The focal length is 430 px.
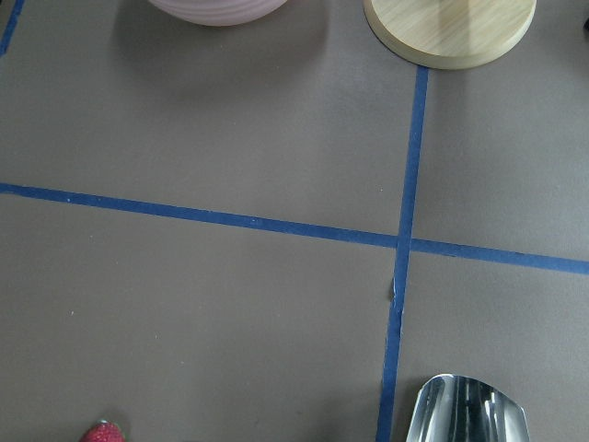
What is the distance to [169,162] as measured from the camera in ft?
1.218

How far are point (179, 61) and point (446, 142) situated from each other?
250mm

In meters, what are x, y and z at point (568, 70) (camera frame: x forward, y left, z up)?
(0.363, -0.233, 0.128)

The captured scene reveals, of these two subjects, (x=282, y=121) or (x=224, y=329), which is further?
(x=282, y=121)

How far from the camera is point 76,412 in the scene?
331 mm

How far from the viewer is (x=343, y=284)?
33.7 cm

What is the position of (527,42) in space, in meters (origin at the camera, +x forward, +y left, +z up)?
(0.371, -0.203, 0.155)

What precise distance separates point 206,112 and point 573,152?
311 mm

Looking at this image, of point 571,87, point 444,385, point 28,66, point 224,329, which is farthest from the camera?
point 28,66

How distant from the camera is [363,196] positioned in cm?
35.2

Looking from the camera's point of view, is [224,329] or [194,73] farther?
[194,73]

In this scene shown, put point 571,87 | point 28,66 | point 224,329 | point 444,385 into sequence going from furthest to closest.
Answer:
point 28,66 > point 571,87 > point 224,329 > point 444,385

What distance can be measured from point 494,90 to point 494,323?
7.65 inches

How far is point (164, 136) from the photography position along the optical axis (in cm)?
37.7

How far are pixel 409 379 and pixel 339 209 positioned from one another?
0.141 m

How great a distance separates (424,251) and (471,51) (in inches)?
6.97

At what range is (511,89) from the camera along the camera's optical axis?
0.362 m

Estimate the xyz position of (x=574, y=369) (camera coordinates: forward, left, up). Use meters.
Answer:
(0.311, -0.205, -0.110)

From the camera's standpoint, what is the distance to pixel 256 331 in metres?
0.335

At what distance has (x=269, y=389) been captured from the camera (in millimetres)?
324

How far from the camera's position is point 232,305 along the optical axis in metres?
0.340

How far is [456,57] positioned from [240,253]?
0.809 ft
